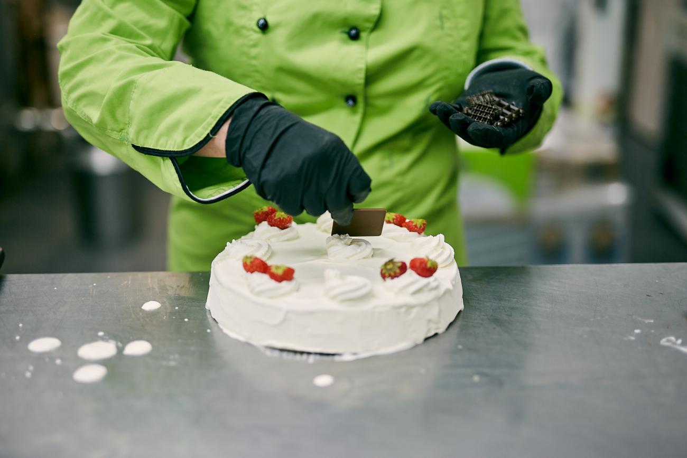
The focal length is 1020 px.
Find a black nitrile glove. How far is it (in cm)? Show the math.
Position in the image: (295, 160)
Edges: (231, 119), (359, 202)
Size in pixels = √((359 - 231)² + (202 - 119)²) = 153 px
Actual size ≈ 15.0 cm
Depth = focal length × actual size / size in pixels = 1020 × 15.0 / 153 = 100.0 cm
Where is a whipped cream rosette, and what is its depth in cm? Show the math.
Position in the image: (412, 284)
Edges: (384, 284), (438, 285)
Size in pixels = √((438 - 384)² + (285 - 284)²) = 54 px
Actual size ≈ 5.5 cm
Depth = focal length × actual size / size in pixels = 1020 × 5.5 / 54 = 103.9 cm
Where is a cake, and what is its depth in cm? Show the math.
Position in the image: (334, 286)
Edges: (210, 286), (462, 288)
Size in pixels = √((462 - 210)² + (288 - 286)²) = 252 px
Actual size ≈ 25.6 cm
Depth = focal length × actual size / size in pixels = 1020 × 25.6 / 252 = 103.6 cm
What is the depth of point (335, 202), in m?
1.006
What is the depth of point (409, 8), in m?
1.209
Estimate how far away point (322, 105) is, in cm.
123.0
